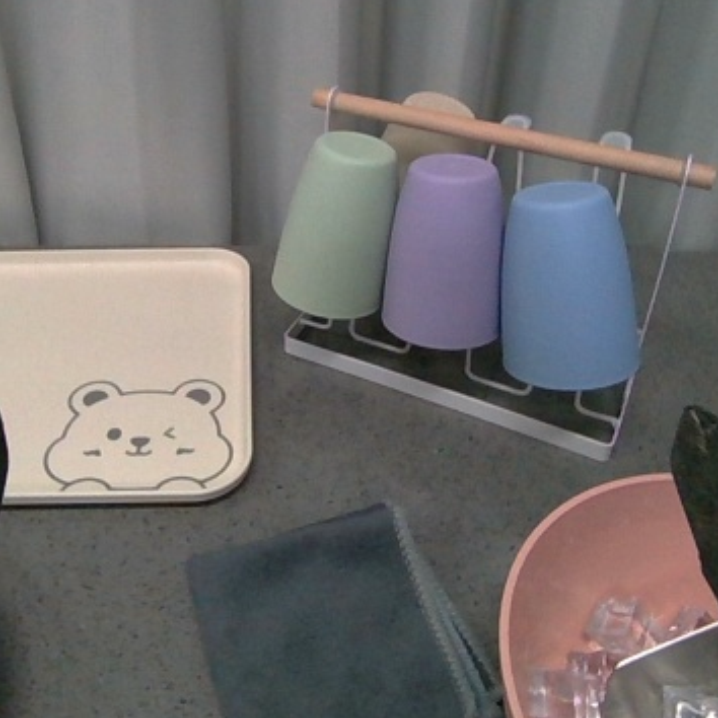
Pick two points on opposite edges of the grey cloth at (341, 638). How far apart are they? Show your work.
True span ≈ 12.2 cm
Opposite edges: (211, 676), (451, 608)
Span in the image = √((451 − 211)² + (676 − 608)²) = 249 px
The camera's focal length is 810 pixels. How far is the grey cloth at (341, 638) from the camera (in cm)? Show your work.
Depth = focal length × true span ÷ span in the image = 810 × 12.2 ÷ 249 = 39.7 cm
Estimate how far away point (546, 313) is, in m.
0.459
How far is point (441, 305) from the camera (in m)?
0.492
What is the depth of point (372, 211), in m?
0.504
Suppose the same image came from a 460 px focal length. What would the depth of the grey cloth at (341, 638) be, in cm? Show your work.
Depth = focal length × true span ÷ span in the image = 460 × 12.2 ÷ 249 = 22.5 cm
